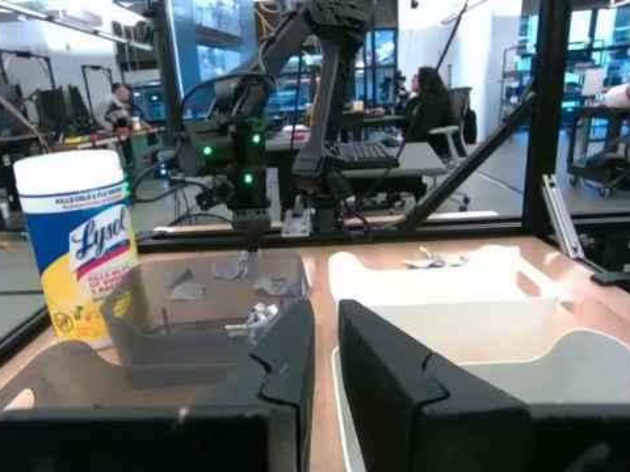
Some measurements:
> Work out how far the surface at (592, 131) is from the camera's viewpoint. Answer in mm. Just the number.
3720
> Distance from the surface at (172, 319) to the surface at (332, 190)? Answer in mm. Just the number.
355
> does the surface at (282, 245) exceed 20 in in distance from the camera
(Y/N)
Y
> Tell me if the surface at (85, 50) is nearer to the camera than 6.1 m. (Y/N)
Y
